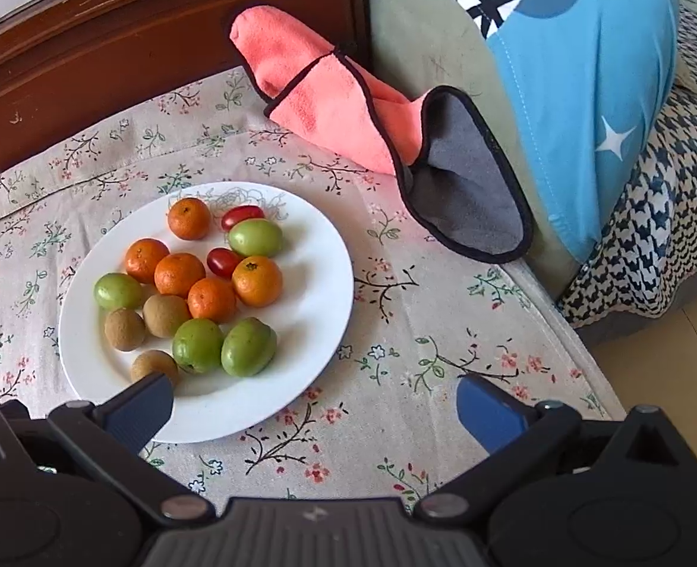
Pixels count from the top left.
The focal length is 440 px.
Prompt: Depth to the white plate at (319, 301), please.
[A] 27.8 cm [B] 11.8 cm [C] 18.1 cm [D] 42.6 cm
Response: [A]

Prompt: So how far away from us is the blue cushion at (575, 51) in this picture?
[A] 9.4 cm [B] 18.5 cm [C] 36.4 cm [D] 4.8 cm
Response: [B]

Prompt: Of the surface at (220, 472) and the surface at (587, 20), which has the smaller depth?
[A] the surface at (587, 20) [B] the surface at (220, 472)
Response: [A]

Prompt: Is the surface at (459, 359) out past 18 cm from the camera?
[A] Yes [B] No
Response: [A]

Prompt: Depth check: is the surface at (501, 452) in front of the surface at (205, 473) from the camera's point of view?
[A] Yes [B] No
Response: [A]

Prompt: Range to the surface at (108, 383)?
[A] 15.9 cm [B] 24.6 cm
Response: [B]

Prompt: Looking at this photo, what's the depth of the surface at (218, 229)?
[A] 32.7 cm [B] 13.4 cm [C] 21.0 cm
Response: [A]

